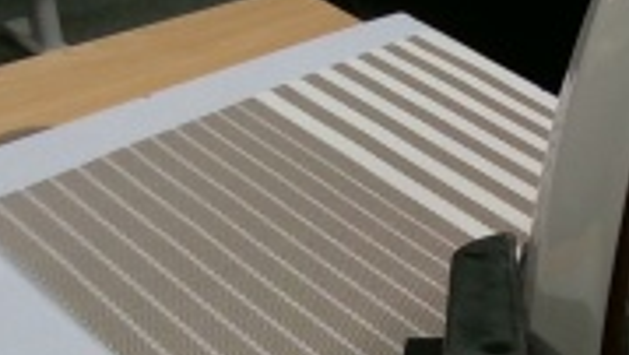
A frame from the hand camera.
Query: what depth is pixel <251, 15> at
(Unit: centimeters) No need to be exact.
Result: 55 cm
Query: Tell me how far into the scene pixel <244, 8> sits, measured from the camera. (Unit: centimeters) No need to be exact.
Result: 55 cm
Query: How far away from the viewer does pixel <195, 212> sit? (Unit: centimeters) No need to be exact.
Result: 35 cm
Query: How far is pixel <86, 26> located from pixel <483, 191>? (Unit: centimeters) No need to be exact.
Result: 163 cm
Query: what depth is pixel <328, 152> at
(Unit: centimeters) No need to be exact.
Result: 39 cm
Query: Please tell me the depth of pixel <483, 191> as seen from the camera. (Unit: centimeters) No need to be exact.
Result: 37 cm
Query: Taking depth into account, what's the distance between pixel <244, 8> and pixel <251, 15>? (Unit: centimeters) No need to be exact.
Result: 1 cm
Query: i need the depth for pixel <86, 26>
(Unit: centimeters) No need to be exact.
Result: 186 cm
